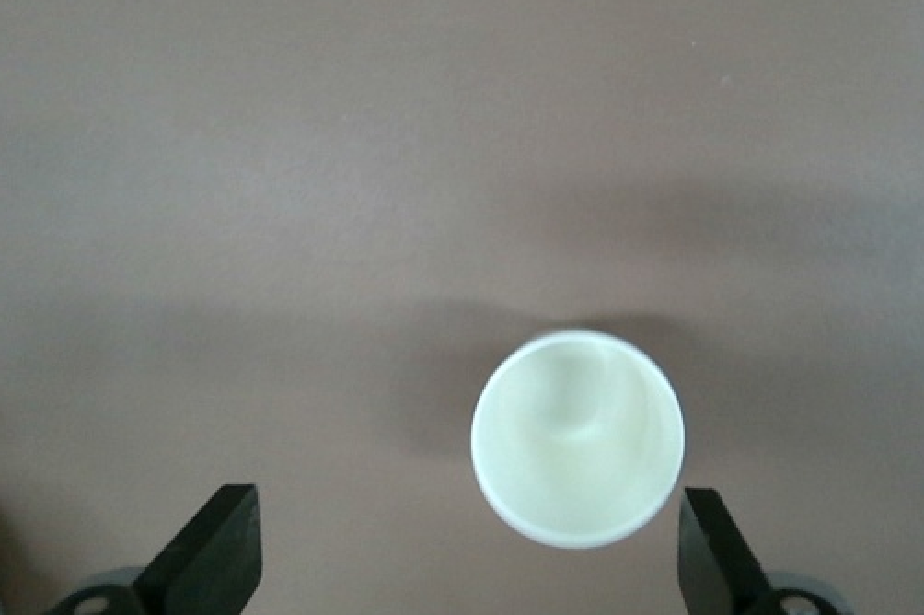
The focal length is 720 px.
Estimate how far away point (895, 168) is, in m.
0.327
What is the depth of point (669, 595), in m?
0.343
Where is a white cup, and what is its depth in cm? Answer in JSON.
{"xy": [577, 439], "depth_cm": 33.7}
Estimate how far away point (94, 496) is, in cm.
34.9
